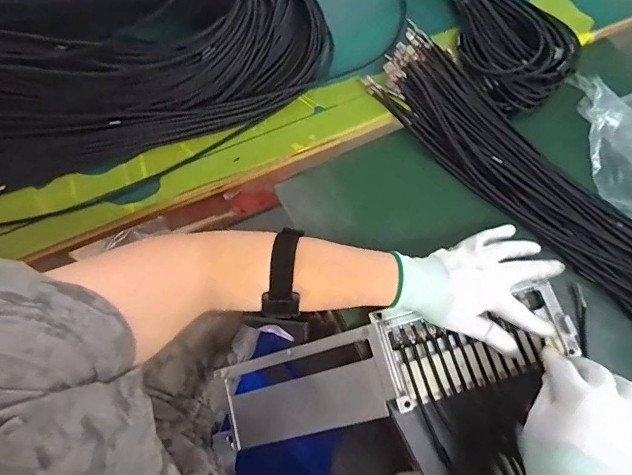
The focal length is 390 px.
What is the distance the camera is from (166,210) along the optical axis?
0.437 meters

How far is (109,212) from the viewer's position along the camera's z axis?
0.429 metres

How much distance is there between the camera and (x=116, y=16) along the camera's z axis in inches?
17.92

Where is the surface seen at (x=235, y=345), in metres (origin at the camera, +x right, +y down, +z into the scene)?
(-0.123, 0.165, 0.600)

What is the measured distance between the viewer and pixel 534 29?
47.9 cm

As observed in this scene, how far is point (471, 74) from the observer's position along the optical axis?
1.613 feet

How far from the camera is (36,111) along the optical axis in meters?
0.432

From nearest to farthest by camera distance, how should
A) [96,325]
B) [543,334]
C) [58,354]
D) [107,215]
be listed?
[58,354] → [96,325] → [543,334] → [107,215]

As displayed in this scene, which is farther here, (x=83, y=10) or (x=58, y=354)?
(x=83, y=10)

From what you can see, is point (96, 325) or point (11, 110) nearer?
point (96, 325)

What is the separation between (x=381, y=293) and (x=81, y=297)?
9.70 inches

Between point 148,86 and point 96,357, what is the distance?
1.011 ft

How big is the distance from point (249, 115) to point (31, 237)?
27.2 cm

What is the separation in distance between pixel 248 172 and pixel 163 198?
99mm

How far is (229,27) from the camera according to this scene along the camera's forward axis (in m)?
0.418

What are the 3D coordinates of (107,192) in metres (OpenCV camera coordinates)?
(-0.233, -0.050, 0.435)

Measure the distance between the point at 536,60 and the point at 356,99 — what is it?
214 mm

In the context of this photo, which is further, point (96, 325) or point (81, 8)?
point (81, 8)

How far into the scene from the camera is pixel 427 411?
38.6 cm

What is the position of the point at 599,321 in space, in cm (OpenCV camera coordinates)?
(30.1, 8.9, 41.4)

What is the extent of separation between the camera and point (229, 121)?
0.456 meters

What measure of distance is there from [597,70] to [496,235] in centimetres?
167.5

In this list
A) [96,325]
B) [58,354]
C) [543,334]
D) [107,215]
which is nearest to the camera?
[58,354]
